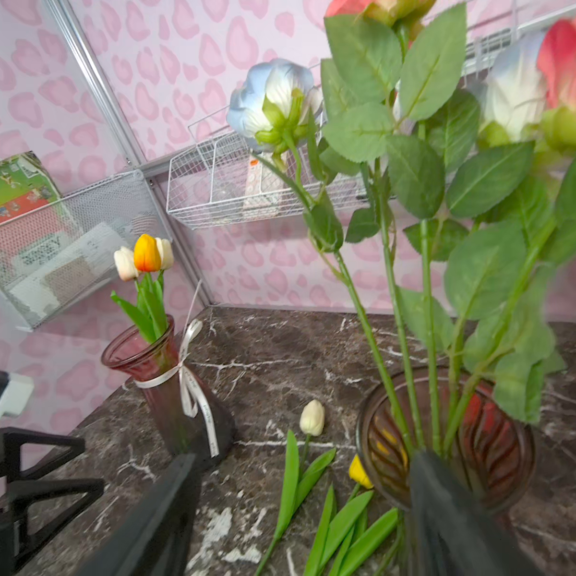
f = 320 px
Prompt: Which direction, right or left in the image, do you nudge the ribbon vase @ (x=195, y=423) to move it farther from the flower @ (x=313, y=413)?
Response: left

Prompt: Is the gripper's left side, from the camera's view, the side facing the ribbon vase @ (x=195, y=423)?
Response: yes

